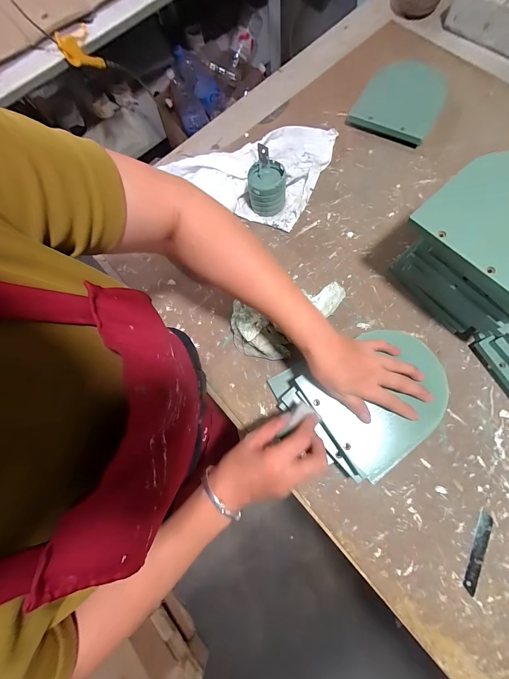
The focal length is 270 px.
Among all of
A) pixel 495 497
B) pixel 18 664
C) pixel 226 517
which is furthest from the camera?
pixel 495 497

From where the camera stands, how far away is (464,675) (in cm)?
30.7

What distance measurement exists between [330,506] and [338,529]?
3.1cm

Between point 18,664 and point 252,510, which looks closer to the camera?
point 18,664

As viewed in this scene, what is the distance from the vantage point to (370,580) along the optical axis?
0.343 m

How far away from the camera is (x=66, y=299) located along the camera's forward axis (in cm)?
19.8

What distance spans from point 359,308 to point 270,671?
1.554 m

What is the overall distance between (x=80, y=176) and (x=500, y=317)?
0.458m

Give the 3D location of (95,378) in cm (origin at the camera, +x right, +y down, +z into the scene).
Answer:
(-11.9, 3.0, 20.4)

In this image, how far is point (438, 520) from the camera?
0.351 m

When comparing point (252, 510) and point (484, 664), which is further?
point (252, 510)

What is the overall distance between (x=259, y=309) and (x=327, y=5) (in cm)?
176.2

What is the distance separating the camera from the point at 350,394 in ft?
1.036

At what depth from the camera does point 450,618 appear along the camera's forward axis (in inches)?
12.72

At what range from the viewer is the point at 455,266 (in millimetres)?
335

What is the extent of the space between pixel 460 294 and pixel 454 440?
0.685 ft

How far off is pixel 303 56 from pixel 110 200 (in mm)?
710

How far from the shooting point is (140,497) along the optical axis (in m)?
0.218

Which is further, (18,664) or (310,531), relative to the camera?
(310,531)

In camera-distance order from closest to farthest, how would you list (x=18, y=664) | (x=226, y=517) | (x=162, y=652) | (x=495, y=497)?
(x=18, y=664) → (x=226, y=517) → (x=495, y=497) → (x=162, y=652)

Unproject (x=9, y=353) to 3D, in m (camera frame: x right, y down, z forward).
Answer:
(-0.149, 0.009, 0.168)

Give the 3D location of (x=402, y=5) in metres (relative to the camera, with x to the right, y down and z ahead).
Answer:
(0.331, -0.741, 0.598)

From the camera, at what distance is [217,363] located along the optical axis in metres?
0.442
